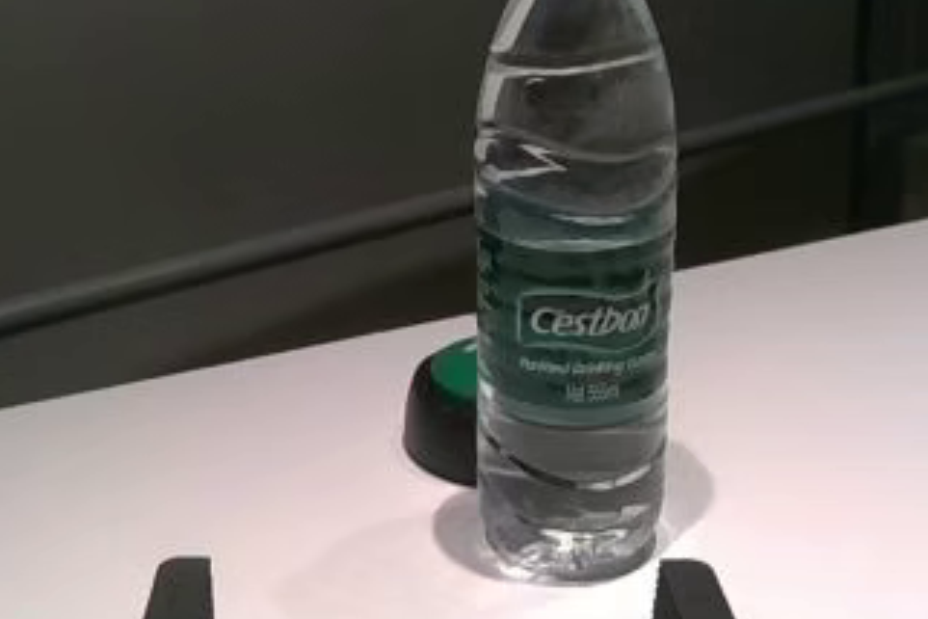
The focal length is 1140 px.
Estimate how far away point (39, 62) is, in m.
0.902
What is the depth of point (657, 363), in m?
0.362
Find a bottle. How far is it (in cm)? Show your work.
Position in the image: (573, 244)
Edge pixels: (478, 224), (675, 224)
Apparent size = 675 − 478 = 197 px
True size ≈ 6.0 cm
Distance = focal length × true size / apparent size = 1140 × 6.0 / 197 = 34.7 cm
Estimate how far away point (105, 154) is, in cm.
95.3
